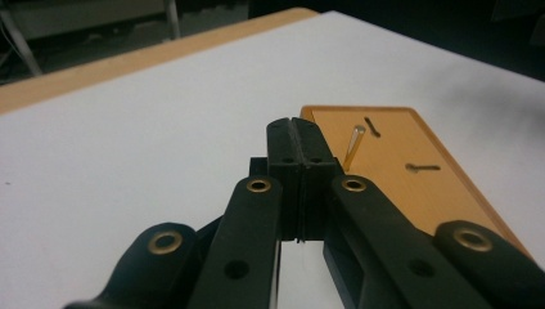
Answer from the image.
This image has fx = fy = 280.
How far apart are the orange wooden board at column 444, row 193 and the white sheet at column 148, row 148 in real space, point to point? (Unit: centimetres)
23.9 centimetres

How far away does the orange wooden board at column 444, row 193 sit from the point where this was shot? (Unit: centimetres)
20.4 centimetres, roughly.

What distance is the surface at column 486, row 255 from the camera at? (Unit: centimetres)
About 5.5 centimetres.

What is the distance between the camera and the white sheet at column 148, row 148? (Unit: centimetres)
That's 23.9 centimetres.

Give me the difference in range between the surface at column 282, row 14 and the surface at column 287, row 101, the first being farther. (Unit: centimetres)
About 27.0 centimetres.

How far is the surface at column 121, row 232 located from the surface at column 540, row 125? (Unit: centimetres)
Just about 45.2 centimetres.

